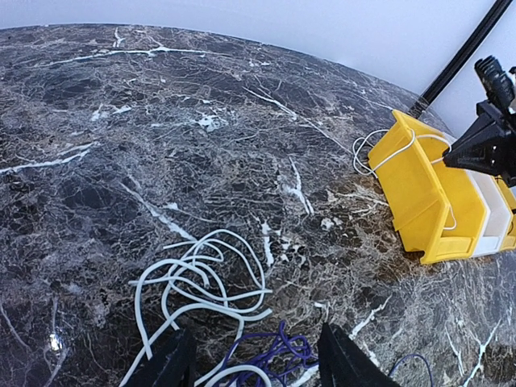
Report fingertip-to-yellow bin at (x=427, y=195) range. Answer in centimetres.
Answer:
24.1 cm
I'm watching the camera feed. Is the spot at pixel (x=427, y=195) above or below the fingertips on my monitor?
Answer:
above
